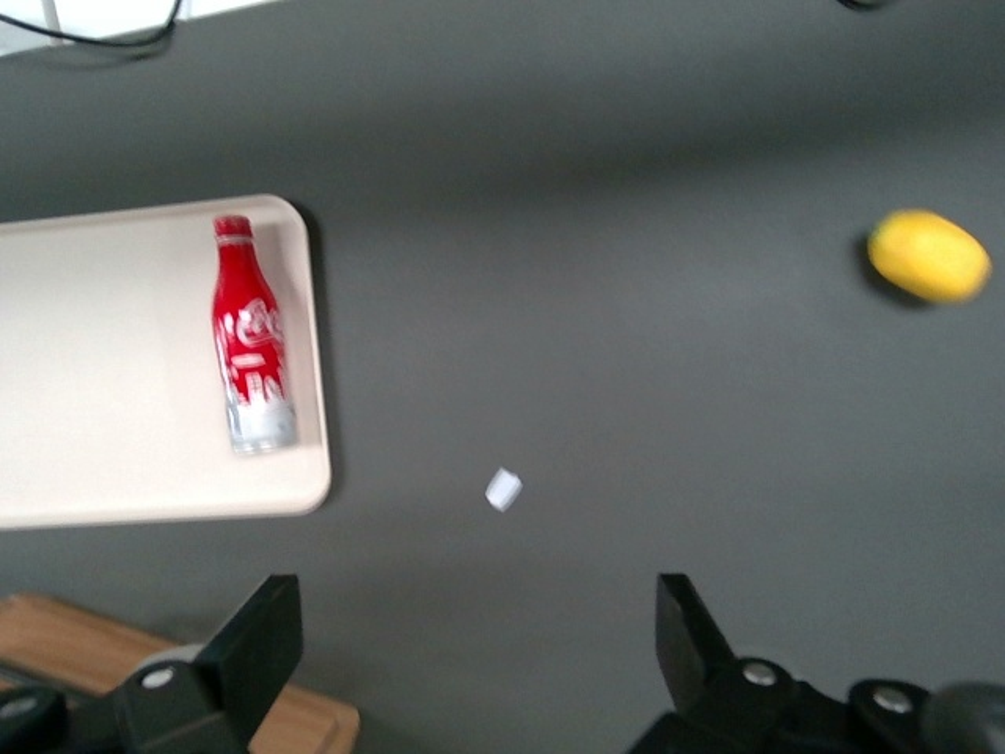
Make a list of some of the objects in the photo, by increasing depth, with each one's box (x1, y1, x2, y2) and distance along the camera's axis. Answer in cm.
- yellow lemon: [868, 209, 991, 303]; 43.4 cm
- red coca-cola bottle: [212, 215, 297, 454]; 47.6 cm
- brown wooden board: [0, 594, 360, 754]; 49.5 cm
- small white cube: [485, 468, 523, 512]; 50.7 cm
- white tray: [0, 196, 331, 528]; 52.8 cm

